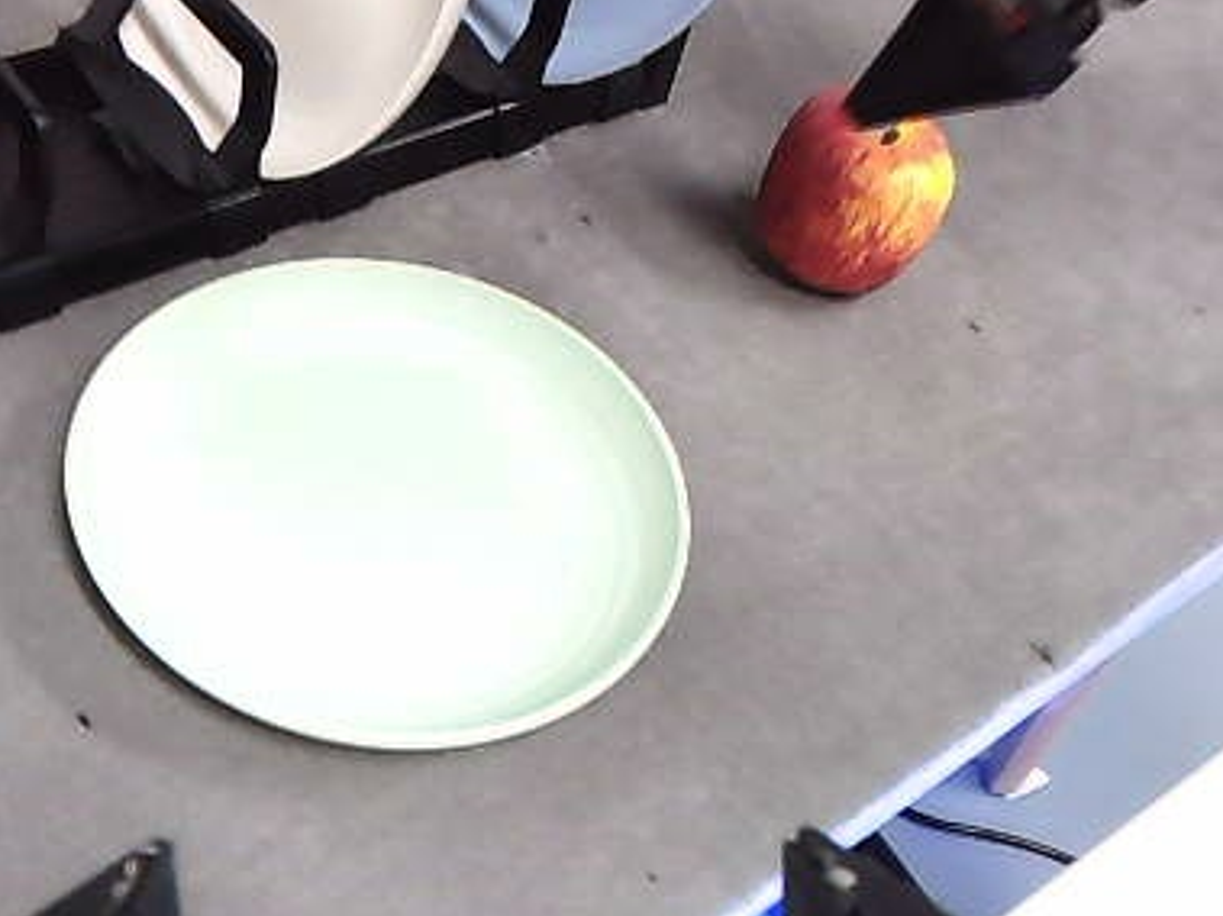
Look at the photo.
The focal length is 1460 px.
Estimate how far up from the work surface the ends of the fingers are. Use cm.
~26.6 cm
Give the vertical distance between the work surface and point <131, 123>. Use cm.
~1.7 cm
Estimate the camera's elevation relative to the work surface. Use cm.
~38.8 cm
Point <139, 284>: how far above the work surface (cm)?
~0.0 cm
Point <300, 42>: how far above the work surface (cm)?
~5.6 cm
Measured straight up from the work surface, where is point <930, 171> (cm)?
~6.0 cm
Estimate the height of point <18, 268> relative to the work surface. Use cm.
~2.1 cm
